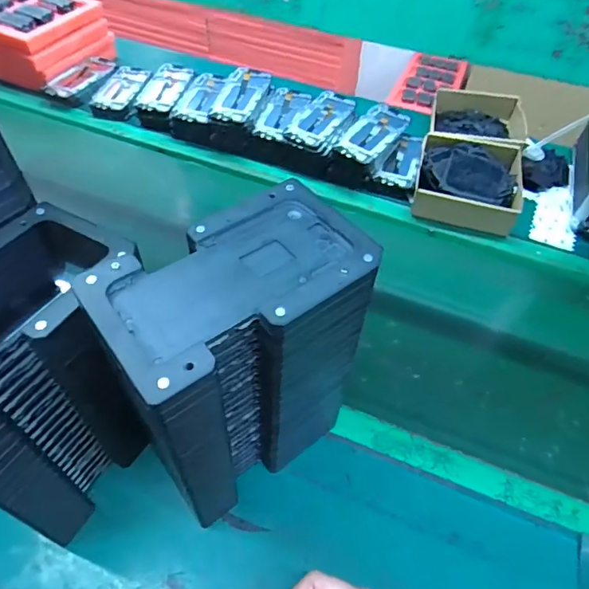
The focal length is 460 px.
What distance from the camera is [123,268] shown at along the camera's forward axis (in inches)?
11.95

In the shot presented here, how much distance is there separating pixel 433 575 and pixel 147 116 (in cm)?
87.6

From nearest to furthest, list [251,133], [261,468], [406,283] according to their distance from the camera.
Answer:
[261,468]
[406,283]
[251,133]

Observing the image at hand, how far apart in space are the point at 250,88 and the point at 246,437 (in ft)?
2.19

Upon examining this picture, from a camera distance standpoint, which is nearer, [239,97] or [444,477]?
[444,477]

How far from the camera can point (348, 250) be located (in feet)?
1.08

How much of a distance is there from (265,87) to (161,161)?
0.24 meters

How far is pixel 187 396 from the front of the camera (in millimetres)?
263

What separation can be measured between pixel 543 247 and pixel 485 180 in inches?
5.61

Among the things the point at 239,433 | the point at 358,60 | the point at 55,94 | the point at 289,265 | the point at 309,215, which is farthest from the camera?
the point at 358,60

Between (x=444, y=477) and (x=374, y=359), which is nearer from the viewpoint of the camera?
(x=444, y=477)

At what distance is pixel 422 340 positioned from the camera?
63.4 centimetres

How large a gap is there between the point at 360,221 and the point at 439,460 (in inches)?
16.00

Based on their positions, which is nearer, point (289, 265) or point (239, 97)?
point (289, 265)

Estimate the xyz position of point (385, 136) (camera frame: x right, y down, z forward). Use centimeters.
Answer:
(15.7, -27.2, 78.9)

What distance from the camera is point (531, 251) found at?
0.72 metres

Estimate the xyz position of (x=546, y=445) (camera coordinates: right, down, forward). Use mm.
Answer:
(297, 178, 540)

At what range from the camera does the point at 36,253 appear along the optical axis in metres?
0.40

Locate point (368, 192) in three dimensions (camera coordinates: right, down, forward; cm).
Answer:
(13.5, -18.5, 83.1)

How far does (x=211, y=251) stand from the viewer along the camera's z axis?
323 millimetres

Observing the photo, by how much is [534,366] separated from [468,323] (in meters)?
0.10

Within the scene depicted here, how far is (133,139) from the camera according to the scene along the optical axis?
86.2 centimetres

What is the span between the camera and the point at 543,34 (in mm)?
217
